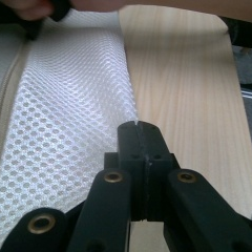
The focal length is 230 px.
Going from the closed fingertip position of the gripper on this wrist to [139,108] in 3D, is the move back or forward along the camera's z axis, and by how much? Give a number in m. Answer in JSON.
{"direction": "forward", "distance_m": 0.061}

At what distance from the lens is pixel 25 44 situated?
0.20 metres

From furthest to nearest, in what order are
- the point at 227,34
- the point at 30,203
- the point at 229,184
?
the point at 227,34
the point at 229,184
the point at 30,203

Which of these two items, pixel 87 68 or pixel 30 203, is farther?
pixel 87 68

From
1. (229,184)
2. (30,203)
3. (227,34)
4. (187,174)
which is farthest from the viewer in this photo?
(227,34)

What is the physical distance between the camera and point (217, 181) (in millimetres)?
148

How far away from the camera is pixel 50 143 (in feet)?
0.43

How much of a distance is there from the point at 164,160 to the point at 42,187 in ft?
0.21

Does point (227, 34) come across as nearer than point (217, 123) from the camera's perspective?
No

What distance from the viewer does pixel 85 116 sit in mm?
158

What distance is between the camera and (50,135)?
13.6 centimetres

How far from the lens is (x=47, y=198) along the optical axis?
107mm

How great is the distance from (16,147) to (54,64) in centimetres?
8.7

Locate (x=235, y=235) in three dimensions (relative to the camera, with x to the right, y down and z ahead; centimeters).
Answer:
(2.4, 2.4, 5.1)

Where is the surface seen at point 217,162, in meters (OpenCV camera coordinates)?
(0.061, 0.024, 0.156)

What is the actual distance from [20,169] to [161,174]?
0.08 m

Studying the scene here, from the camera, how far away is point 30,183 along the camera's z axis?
11.1cm

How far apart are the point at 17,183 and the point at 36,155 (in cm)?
1.8

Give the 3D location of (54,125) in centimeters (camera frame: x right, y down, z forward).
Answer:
(-4.5, 0.0, 14.3)

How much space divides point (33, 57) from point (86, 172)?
119mm

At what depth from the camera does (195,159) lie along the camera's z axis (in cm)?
15.6

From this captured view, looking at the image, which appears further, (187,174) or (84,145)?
(84,145)

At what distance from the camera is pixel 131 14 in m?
0.25

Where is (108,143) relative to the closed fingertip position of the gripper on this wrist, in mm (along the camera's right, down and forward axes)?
(-15, 3, 27)

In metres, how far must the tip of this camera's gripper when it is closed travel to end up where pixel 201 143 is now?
0.07

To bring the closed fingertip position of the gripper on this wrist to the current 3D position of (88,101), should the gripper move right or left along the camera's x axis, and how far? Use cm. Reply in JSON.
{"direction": "left", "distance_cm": 3.1}

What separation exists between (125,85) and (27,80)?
73 mm
